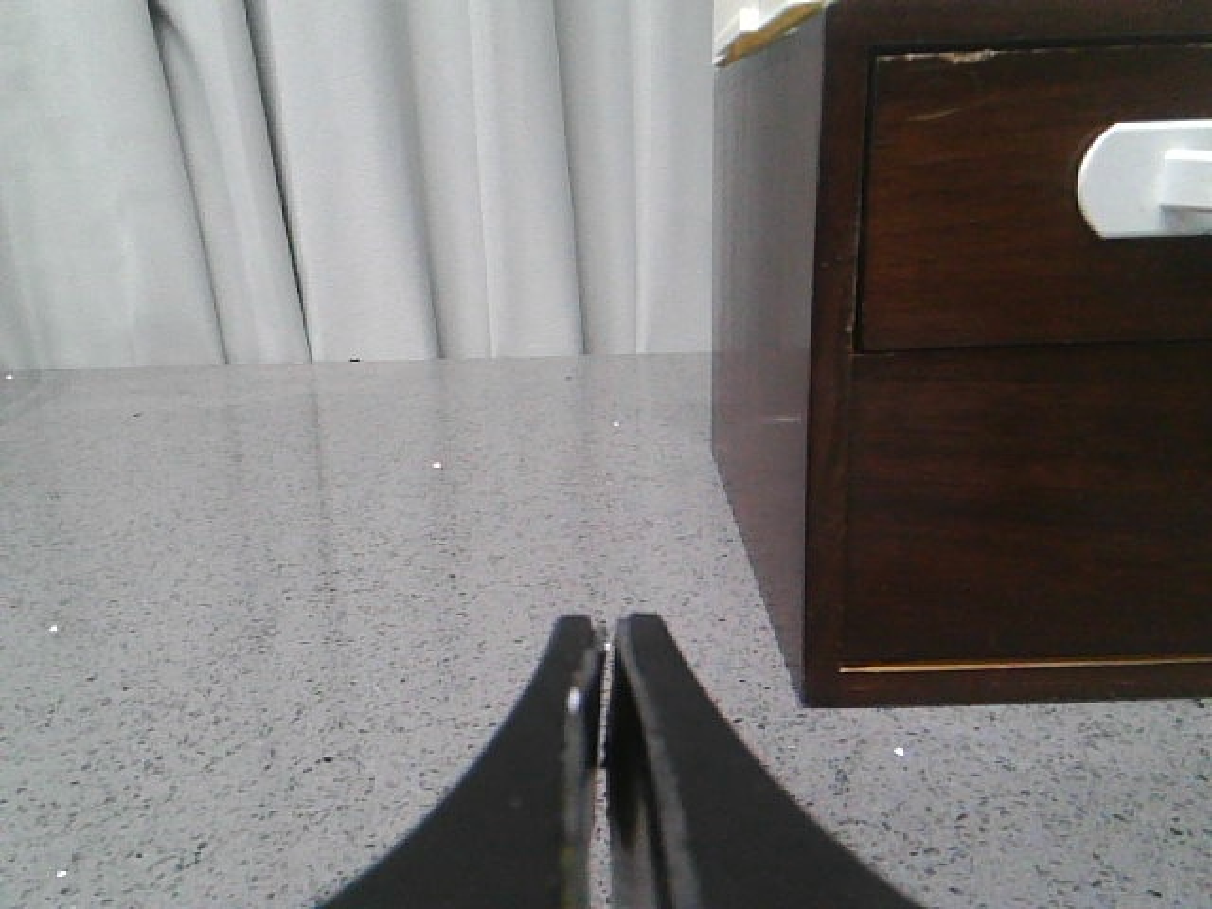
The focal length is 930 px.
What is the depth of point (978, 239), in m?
0.259
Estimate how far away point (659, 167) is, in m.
0.745
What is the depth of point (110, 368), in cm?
80.3
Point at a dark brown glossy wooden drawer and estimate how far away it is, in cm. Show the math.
Location: (981, 256)
Endpoints: (1030, 49), (1041, 341)
Span in the image = √((1041 − 1030)² + (341 − 49)²) = 292 px
Actual span ≈ 7.8 cm
Distance from the camera = focal length × actual span / span in the image = 930 × 7.8 / 292 = 24.8 cm
